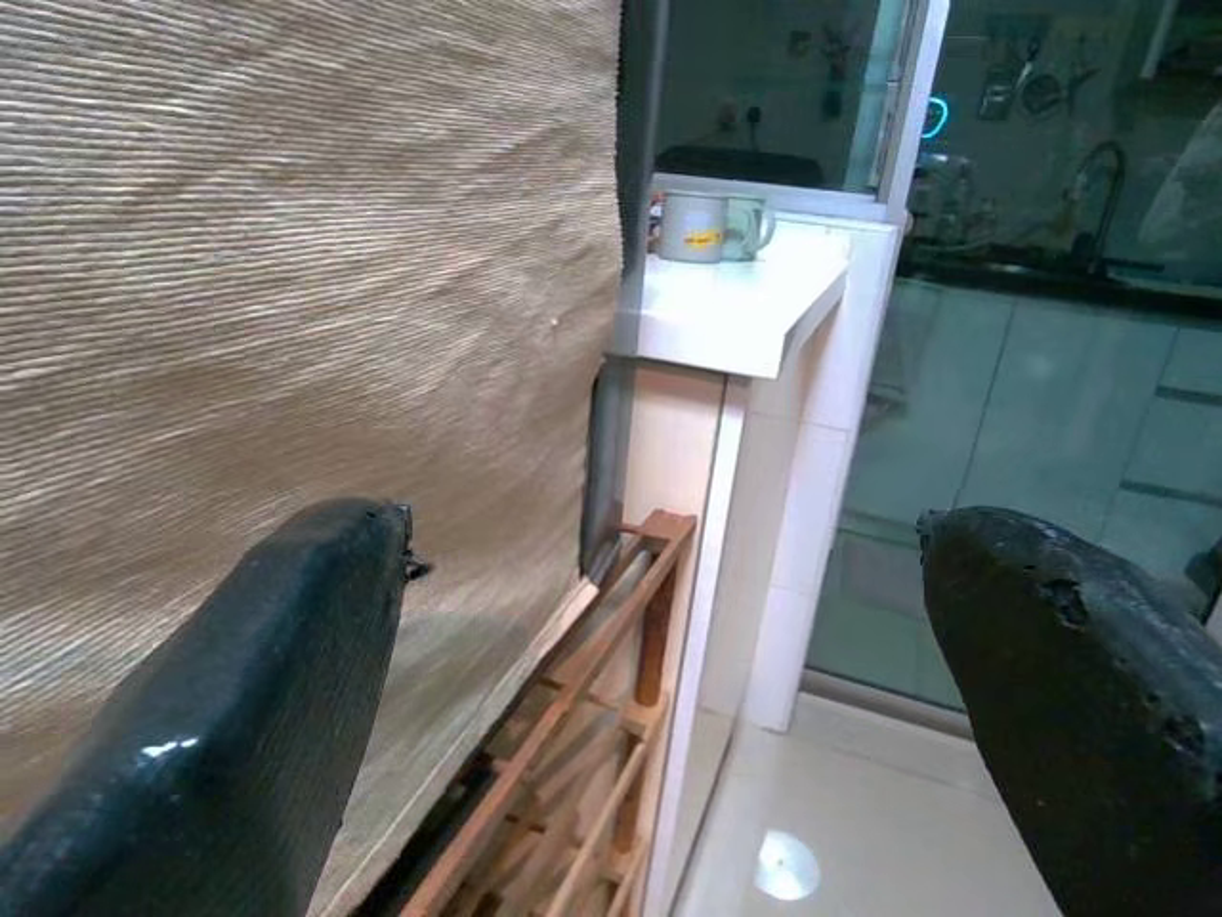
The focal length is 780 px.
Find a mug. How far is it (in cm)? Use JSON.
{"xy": [694, 218], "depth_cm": 90.0}
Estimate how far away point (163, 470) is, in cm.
15.9
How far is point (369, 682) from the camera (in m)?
0.089
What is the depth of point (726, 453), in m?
0.618
